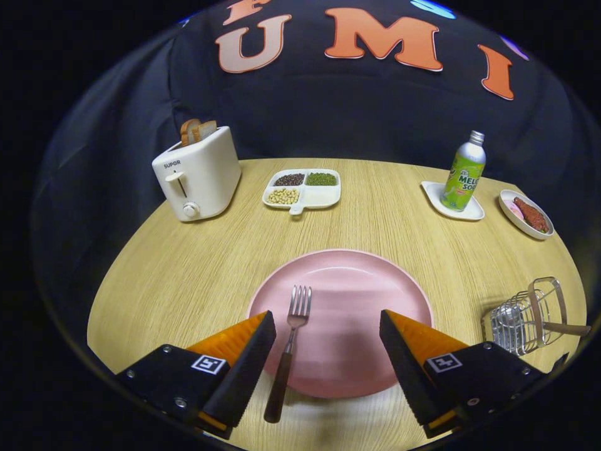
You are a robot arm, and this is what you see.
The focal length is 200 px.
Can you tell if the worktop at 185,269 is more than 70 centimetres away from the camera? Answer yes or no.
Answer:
No.
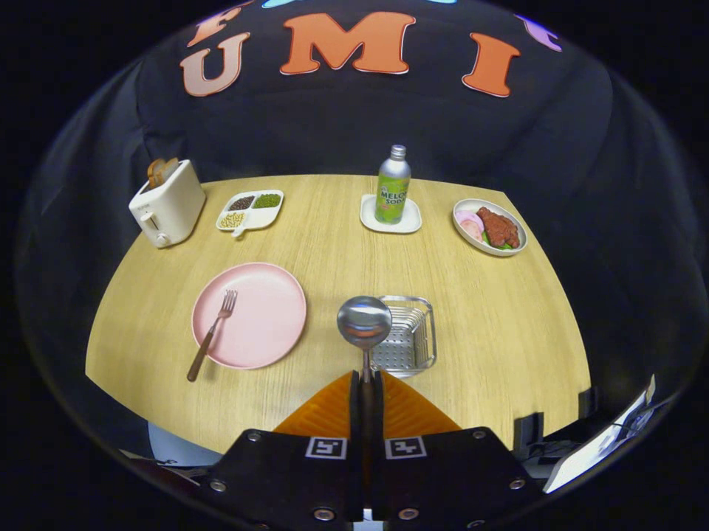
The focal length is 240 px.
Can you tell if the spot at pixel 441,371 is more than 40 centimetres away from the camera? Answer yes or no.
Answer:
No.
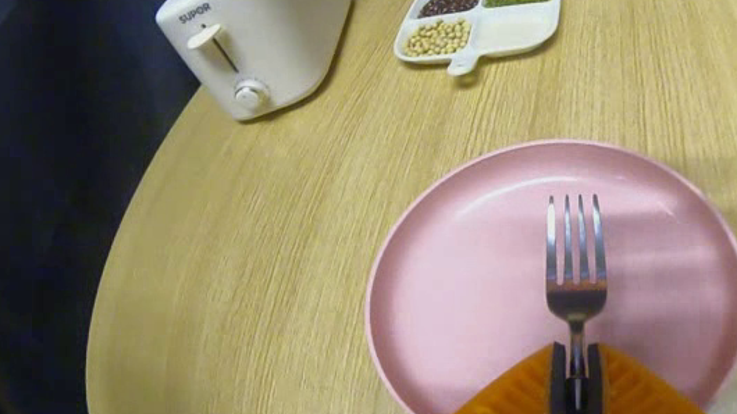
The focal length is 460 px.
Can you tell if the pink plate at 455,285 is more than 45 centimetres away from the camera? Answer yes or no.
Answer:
No.
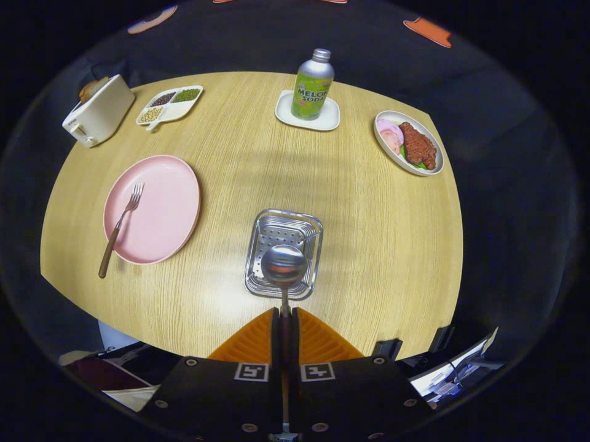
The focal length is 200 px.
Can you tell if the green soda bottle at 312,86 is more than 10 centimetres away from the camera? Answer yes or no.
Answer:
Yes.
